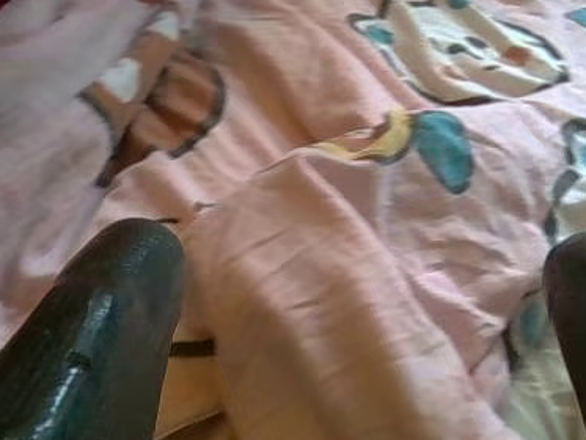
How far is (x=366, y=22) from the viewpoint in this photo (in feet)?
1.98

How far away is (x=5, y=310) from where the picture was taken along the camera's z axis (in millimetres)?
360

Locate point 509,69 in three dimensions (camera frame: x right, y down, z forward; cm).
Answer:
(19.9, -13.9, 57.2)

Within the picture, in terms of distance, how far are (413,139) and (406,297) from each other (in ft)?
0.35

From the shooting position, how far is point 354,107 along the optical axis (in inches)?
18.23

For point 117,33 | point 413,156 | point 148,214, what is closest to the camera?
point 413,156

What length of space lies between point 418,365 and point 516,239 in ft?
0.46

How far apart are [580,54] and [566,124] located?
227 mm

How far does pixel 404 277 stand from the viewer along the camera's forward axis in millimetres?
300

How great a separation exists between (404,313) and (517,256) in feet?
0.40

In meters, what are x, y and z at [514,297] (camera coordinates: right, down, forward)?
(0.121, 0.042, 0.338)

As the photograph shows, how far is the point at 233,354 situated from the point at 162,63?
0.32 metres

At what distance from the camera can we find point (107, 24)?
20.00 inches

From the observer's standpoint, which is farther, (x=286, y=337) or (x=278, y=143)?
(x=278, y=143)

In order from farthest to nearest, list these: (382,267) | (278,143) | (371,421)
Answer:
(278,143)
(382,267)
(371,421)

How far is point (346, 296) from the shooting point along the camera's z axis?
0.26m

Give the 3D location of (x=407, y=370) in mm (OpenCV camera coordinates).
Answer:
(45, 59, 244)

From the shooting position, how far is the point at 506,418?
34.5 centimetres

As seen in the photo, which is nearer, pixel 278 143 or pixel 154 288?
pixel 154 288

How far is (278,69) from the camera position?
515 millimetres

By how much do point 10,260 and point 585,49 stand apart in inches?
21.55

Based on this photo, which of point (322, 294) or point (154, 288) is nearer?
point (154, 288)

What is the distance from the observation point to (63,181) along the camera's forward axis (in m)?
0.41
